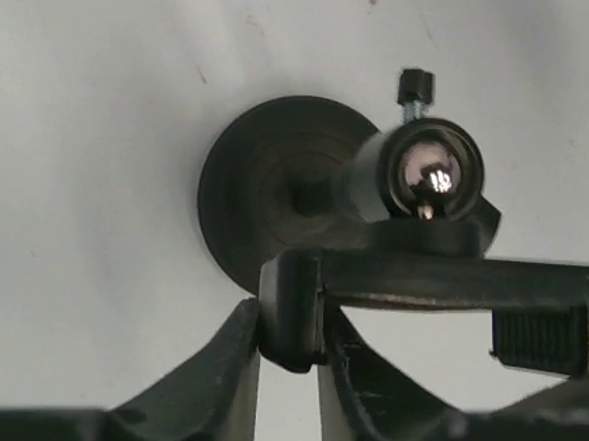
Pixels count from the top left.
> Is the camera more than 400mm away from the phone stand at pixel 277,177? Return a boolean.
False
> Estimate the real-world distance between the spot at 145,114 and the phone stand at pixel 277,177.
~77mm
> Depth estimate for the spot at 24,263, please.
The camera is 278mm from the spot at 24,263.
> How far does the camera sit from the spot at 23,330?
Maybe 277mm.
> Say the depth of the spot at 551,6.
About 327mm.
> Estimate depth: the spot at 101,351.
It's about 284mm away.
